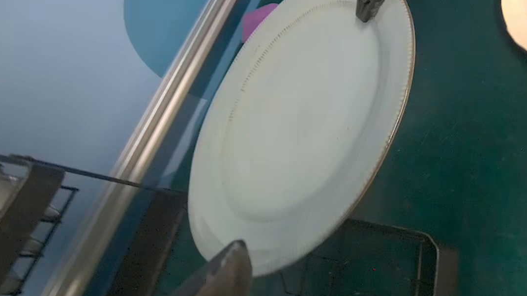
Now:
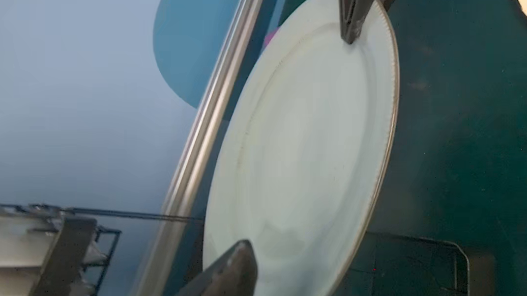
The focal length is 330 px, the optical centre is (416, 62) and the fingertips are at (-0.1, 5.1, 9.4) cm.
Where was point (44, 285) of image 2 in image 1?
[1, 232]
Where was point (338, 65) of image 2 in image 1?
[349, 39]
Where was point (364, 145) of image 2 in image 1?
[370, 114]
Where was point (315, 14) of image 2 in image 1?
out of view
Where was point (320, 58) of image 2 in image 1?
[330, 30]
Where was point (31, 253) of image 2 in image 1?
out of view
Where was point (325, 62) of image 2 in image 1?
[335, 34]
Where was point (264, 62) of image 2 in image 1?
[264, 27]
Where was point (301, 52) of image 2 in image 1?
[308, 22]
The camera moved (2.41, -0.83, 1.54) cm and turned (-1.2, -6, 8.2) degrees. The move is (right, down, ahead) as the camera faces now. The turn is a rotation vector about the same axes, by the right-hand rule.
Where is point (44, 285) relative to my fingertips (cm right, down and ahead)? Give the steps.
Match in image 1: (1, 232)
Lens distortion: small
Corrected for the turn = (1, 232) rotated by (1.2, 6, -8.2) degrees = (107, 254)
Parallax in x = 107 - 44 = 63 px
Pixels from centre = 107 - 416 = -309 px
Depth = (focal length * move right - pixels from centre * move ahead) / parallax = (330 * 2.41 - (-309) * 1.54) / 63 = (795.3 - (-475.86)) / 63 = 1271.16 / 63 = 20.2 cm
Right of the camera ≈ -22.9 cm
Down from the camera ≈ 12.7 cm
From the fingertips = (right, down, depth) - fingertips = (-22.9, 12.7, 20.2) - (-0.1, 5.1, 9.4) = (-22.8, 7.6, 10.8) cm
Would the fingertips close on that exact spot? no
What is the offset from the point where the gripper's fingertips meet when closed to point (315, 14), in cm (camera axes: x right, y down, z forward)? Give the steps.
Match in image 1: out of view, so can't triangulate
Depth ≈ 26.3 cm
Right of the camera ≈ -8.1 cm
Down from the camera ≈ -3.5 cm
From the fingertips = (right, down, depth) - fingertips = (-8.1, -3.5, 26.3) - (-0.1, 5.1, 9.4) = (-8.0, -8.6, 16.9) cm
Would the fingertips close on that exact spot? no
